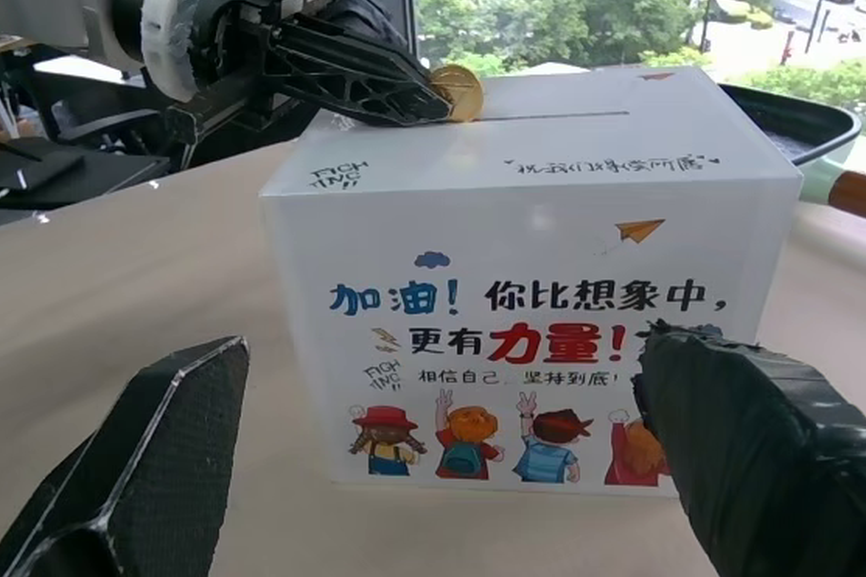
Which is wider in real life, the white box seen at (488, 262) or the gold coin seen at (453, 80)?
the white box

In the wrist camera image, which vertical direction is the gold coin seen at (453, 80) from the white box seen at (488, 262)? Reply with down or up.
up

